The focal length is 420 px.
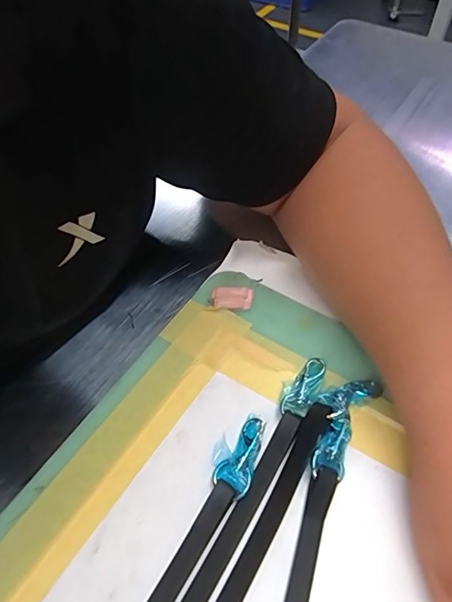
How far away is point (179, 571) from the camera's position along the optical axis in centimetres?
22.9

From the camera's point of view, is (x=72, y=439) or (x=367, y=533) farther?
(x=72, y=439)

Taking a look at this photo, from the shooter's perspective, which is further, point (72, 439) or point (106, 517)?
point (72, 439)

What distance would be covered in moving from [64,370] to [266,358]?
0.483ft

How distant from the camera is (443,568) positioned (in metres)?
0.205

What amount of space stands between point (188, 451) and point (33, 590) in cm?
10.9

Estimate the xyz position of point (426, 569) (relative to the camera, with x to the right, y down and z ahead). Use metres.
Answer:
(0.101, 0.136, 0.213)

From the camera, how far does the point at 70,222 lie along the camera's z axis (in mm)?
267

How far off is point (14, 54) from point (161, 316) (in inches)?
7.58

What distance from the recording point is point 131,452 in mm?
271

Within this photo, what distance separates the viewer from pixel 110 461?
0.267 metres

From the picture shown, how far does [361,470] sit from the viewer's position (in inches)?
10.16

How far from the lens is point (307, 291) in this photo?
0.335 metres

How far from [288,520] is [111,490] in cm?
10.9

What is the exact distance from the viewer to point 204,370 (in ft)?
0.991

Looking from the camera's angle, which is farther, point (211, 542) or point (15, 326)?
point (15, 326)

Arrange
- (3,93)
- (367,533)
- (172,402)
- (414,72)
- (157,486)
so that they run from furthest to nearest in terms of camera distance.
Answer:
1. (414,72)
2. (172,402)
3. (157,486)
4. (367,533)
5. (3,93)

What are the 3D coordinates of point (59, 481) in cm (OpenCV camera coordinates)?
(-10.1, 11.0, 26.0)

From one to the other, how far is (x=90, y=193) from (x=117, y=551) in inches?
8.15

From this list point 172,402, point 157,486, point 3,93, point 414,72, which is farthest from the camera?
point 414,72

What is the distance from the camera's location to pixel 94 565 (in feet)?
0.774

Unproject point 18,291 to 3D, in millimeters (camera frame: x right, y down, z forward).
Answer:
(-127, -6, 261)

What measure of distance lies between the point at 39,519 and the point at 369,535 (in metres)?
0.189
